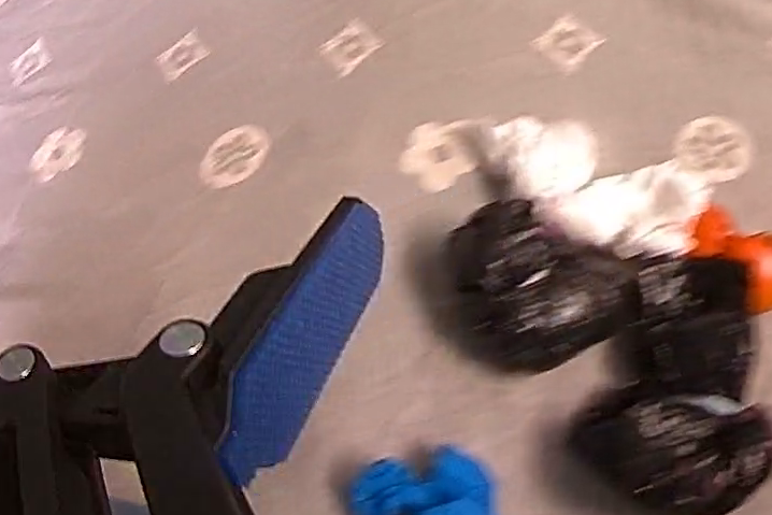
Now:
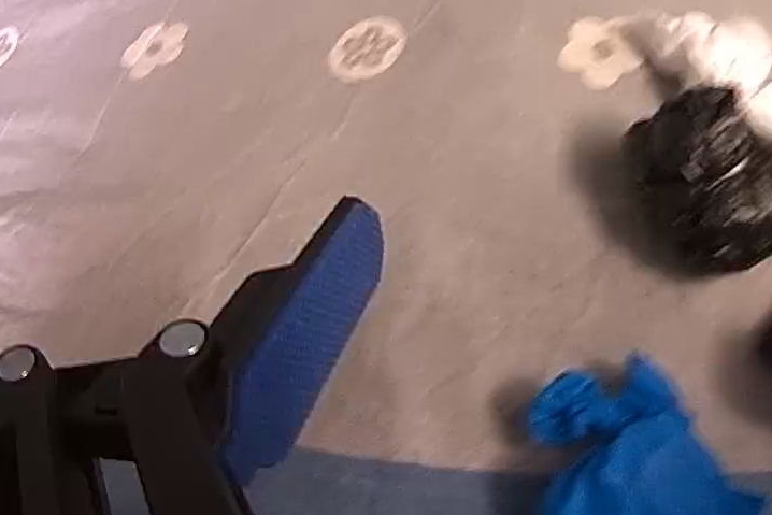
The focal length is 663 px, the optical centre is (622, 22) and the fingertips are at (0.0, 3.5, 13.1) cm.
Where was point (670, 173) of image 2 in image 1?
[472, 283]
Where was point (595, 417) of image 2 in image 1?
[406, 499]
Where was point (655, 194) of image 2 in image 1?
[469, 298]
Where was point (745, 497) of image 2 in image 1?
out of view
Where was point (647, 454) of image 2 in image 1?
out of view
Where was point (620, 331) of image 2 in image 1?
[443, 421]
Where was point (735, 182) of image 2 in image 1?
[531, 292]
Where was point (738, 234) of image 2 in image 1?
[536, 340]
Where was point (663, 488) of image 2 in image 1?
out of view
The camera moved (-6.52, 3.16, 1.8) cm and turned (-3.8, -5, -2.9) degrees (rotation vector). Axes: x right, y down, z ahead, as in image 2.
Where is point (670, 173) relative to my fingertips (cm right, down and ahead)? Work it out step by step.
Same point in image 1: (472, 283)
Lens distortion: too large to triangulate
Depth ≈ 26.1 cm
Right of the camera ≈ 1.9 cm
Down from the camera ≈ 6.1 cm
From the fingertips = (right, down, depth) − fingertips = (1.9, 6.1, 26.1) − (0.0, 3.5, 13.1) = (1.9, 2.6, 13.0) cm
Is that point where the fingertips would close? no
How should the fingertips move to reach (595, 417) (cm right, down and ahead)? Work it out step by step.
Same point in image 1: (406, 499)
Lens distortion: too large to triangulate
Depth ≈ 19.5 cm
Right of the camera ≈ -0.9 cm
Down from the camera ≈ 13.3 cm
From the fingertips = (right, down, depth) − fingertips = (-0.9, 13.3, 19.5) − (0.0, 3.5, 13.1) = (-0.9, 9.8, 6.4) cm
Is that point where the fingertips would close? no
